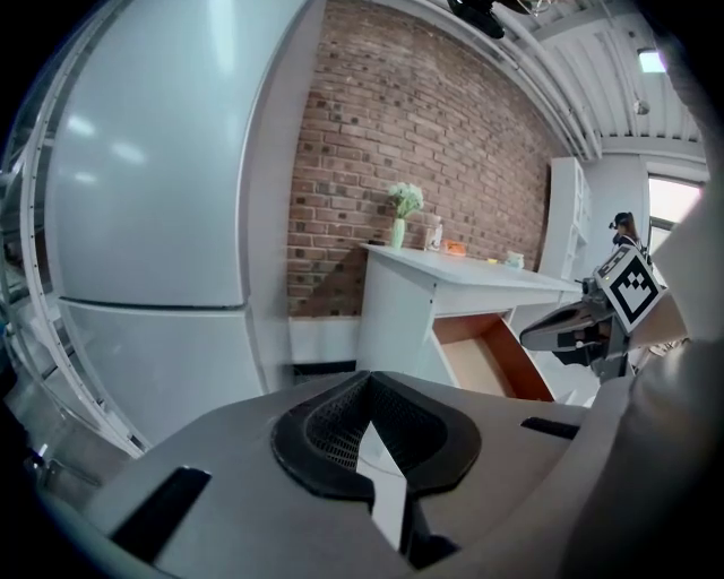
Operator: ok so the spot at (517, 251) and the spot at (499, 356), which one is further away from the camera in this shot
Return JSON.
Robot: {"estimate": "spot at (517, 251)"}
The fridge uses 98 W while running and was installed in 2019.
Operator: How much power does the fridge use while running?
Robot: 98 W
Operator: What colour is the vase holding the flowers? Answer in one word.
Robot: Green
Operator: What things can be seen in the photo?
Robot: There is a large fridge, a cabinet with an open drawer, a vase of flowers, a tall shelf unit, and a gripper with a black and white square marker.
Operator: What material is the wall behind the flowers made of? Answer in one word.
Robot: Brick
